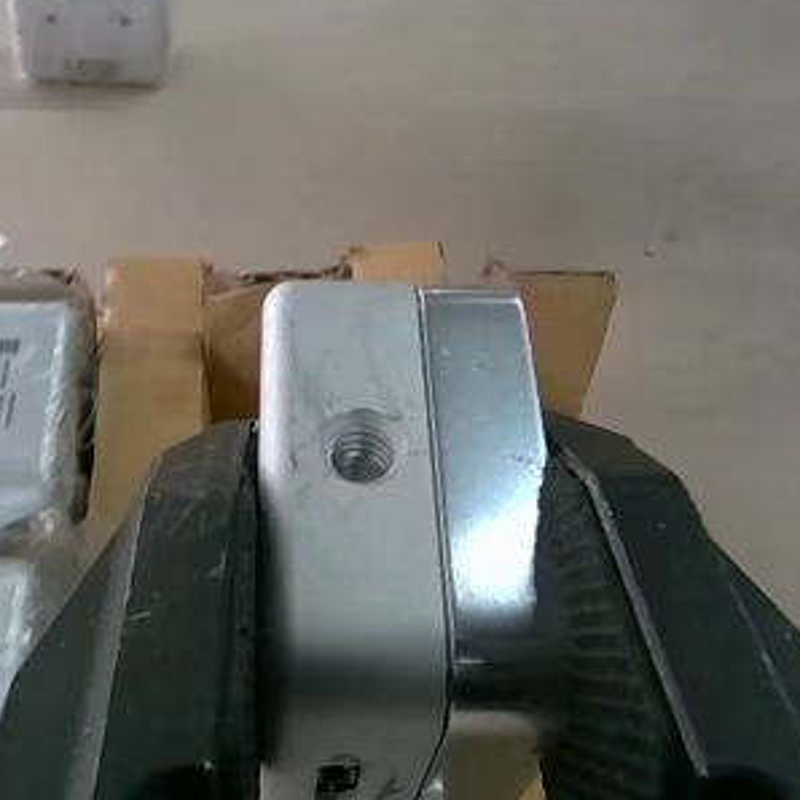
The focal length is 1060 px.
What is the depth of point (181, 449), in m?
0.088
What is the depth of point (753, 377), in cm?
22.6
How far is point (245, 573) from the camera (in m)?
0.072
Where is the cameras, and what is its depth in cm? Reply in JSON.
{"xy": [393, 532], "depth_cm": 7.5}
